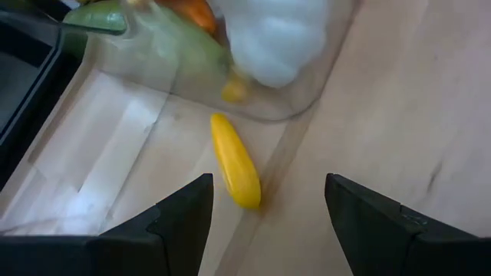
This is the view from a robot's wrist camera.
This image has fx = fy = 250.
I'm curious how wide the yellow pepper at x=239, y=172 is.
1.8 cm
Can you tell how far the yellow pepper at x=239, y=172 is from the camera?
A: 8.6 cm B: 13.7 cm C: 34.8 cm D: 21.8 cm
B
